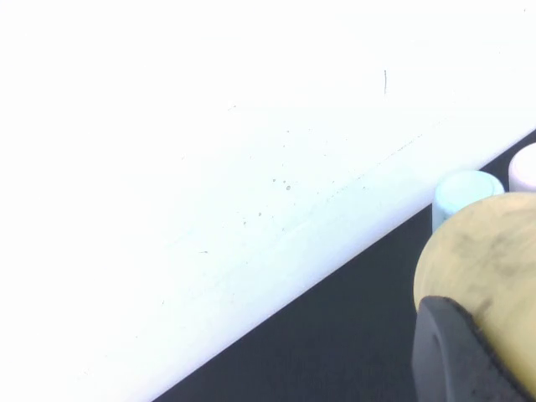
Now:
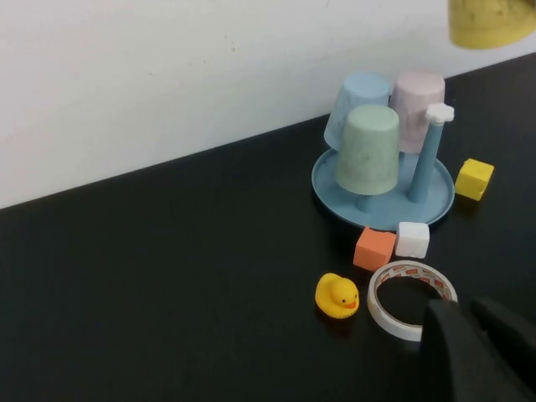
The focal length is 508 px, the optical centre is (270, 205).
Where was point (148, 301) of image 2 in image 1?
out of view
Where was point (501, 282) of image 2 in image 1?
out of view
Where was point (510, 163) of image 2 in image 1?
out of view
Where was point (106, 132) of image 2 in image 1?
[184, 338]
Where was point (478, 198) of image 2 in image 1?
out of view
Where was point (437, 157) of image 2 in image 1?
out of view
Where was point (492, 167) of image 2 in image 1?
out of view
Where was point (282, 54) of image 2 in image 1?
[357, 176]
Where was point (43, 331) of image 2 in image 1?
out of view
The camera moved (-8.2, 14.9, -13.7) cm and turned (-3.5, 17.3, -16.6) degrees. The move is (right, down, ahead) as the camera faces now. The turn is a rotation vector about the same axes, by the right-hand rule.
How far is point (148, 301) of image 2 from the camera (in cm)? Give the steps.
Match in image 1: out of view, so can't triangulate
Depth by eye: about 53.6 cm
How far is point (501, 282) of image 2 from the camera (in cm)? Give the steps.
Match in image 1: out of view, so can't triangulate
Depth by eye: about 56.3 cm
